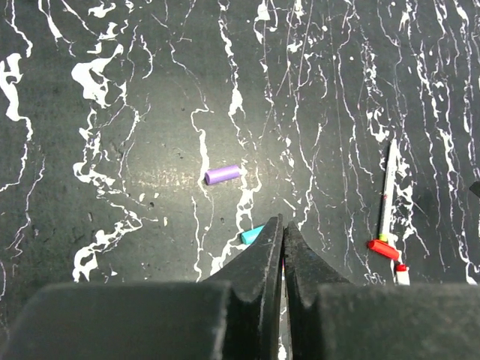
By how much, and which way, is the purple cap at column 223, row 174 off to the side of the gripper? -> Estimate: 5.8 centimeters to the left.
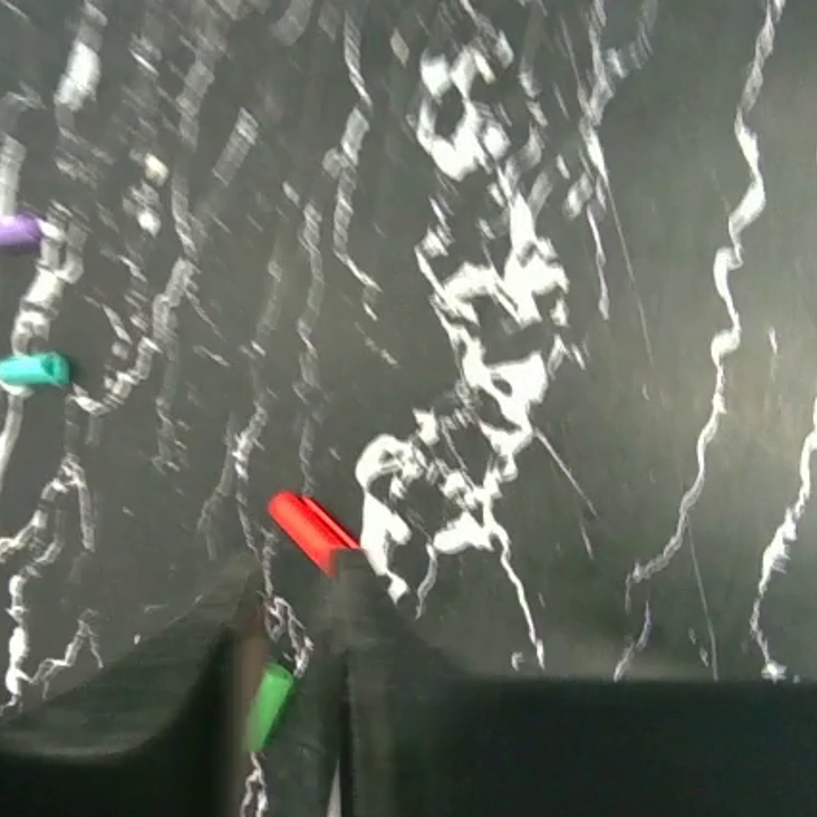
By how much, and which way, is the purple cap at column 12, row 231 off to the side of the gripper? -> Estimate: 13.3 centimeters to the left.
